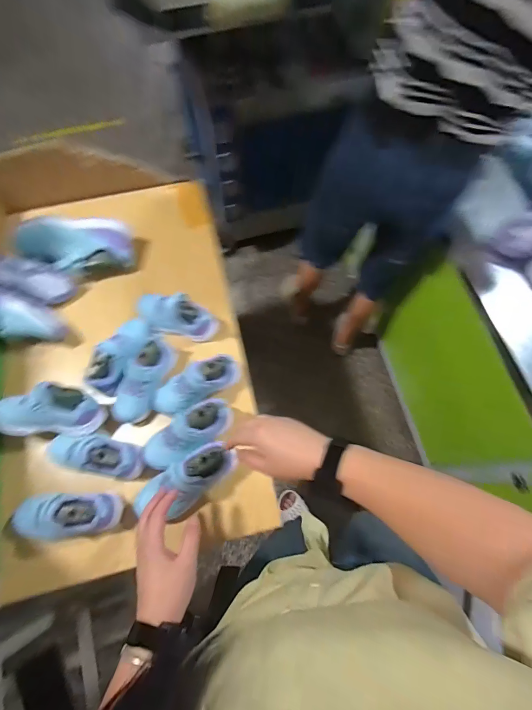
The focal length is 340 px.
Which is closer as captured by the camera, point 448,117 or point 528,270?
point 448,117

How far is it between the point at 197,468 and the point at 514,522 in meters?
0.40

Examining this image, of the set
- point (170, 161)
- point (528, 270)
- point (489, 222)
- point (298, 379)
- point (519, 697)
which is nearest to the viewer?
point (519, 697)

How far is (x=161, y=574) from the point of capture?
1.323 ft

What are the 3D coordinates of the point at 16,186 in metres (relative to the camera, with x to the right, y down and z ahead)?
(-0.545, -0.368, 0.732)

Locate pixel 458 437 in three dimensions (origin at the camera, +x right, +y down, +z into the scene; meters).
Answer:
(0.615, 0.261, 1.070)

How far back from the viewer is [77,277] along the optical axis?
2.348 ft

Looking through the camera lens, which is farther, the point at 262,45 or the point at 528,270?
the point at 262,45

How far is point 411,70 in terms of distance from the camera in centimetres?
54.2

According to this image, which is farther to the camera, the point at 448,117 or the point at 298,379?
the point at 298,379

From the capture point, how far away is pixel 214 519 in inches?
22.69

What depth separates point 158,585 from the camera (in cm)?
39.8

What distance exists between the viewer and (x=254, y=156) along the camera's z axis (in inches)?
47.79

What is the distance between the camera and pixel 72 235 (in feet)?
2.29

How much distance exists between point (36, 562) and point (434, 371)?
1176mm

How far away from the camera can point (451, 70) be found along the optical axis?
0.49 metres

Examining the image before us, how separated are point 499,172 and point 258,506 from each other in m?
1.08

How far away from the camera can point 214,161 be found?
1.23m

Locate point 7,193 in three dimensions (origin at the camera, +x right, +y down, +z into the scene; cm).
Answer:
(-55.9, -34.9, 72.5)

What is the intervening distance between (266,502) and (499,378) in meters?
0.79

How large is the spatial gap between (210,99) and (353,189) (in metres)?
0.63

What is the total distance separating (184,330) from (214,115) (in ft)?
2.88

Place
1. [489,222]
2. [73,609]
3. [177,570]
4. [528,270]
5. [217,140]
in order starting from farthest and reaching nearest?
1. [217,140]
2. [489,222]
3. [528,270]
4. [73,609]
5. [177,570]
